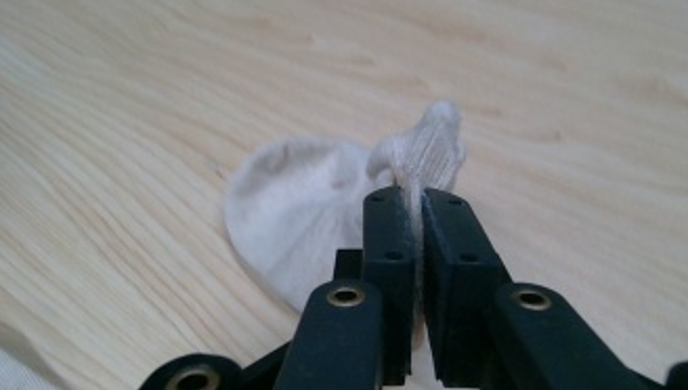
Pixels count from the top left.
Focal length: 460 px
camera to the spot at pixel (246, 78) distance pls
Give it in cm. Round it.
Answer: 28 centimeters.
Depth to the spot at pixel (124, 70), please. Give it in cm. Round it.
Answer: 30 centimeters.
How far is the spot at pixel (246, 78) to the spot at pixel (145, 72), in cm? Round it.
Answer: 7 centimeters.
